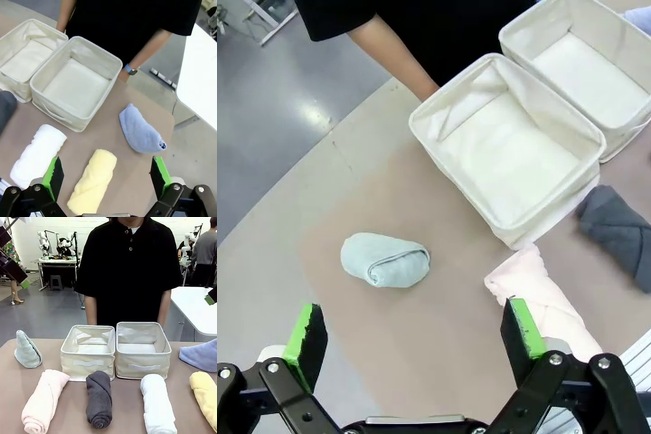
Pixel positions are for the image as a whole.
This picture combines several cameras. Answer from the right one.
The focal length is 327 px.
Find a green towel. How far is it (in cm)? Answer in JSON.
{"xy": [386, 260], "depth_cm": 52.9}
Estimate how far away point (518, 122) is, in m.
0.59
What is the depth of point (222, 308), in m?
2.04
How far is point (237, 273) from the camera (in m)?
2.05
